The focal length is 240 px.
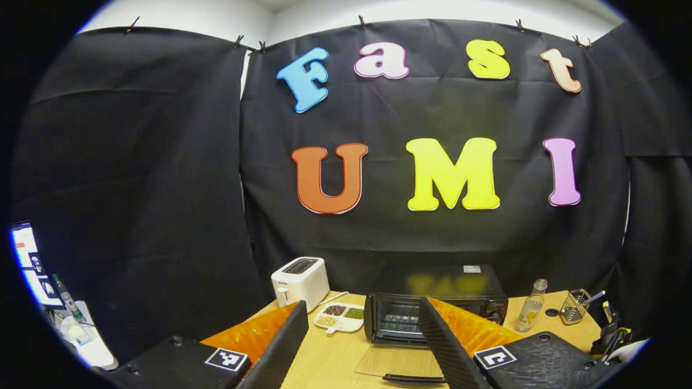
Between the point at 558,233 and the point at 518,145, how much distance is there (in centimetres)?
42.0

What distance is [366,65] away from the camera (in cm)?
84.0

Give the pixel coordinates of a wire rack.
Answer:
[576, 306]

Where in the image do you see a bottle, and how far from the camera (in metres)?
[532, 304], 0.386 metres

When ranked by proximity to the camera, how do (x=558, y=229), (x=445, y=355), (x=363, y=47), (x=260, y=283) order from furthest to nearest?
(x=260, y=283)
(x=363, y=47)
(x=558, y=229)
(x=445, y=355)

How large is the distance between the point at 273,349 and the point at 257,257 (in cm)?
98.5

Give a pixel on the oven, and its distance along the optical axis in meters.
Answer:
(437,281), 0.507 meters

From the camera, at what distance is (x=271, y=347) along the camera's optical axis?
82 millimetres

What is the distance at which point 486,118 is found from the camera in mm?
712

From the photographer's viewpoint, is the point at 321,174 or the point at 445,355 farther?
the point at 321,174

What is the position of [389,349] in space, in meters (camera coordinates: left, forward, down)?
(-0.103, 0.468, 0.453)

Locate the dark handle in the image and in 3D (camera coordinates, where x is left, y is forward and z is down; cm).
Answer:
(413, 379), at (-13.8, 34.1, 46.0)

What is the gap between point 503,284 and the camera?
67.4 cm

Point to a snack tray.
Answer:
[339, 316]

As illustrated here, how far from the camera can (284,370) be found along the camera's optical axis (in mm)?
84

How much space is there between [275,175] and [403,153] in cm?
51.0

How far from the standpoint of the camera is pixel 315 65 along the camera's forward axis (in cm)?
89.5

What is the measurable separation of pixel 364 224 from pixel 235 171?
580 mm

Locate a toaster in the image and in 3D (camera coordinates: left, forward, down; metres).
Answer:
[300, 281], at (0.138, 0.631, 0.288)

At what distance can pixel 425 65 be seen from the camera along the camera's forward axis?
2.520 ft

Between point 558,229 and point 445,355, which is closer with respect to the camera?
point 445,355

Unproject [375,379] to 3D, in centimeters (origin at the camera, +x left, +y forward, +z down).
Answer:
(-5.5, 36.2, 46.8)

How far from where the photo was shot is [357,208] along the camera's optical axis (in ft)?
2.840
